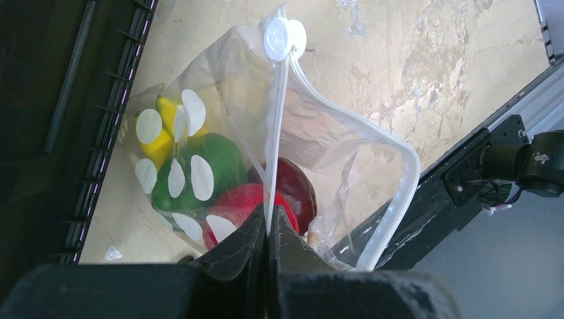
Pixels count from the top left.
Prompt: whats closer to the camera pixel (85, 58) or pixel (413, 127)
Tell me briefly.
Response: Pixel (85, 58) is closest.

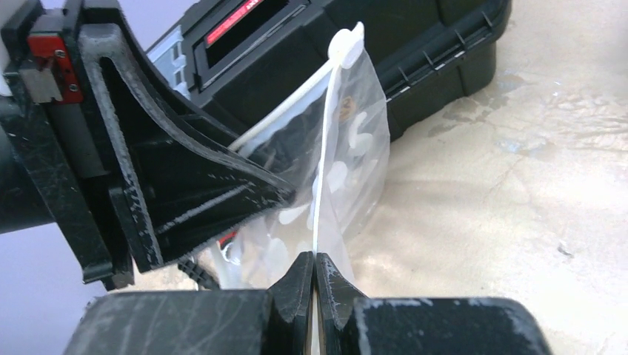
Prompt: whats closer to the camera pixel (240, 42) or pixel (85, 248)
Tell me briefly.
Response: Pixel (85, 248) is closest.

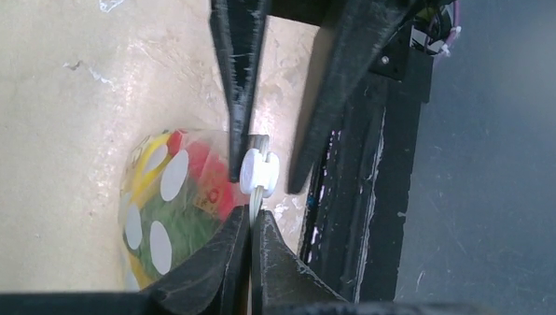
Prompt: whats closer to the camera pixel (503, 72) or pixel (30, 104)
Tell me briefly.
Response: Pixel (30, 104) is closest.

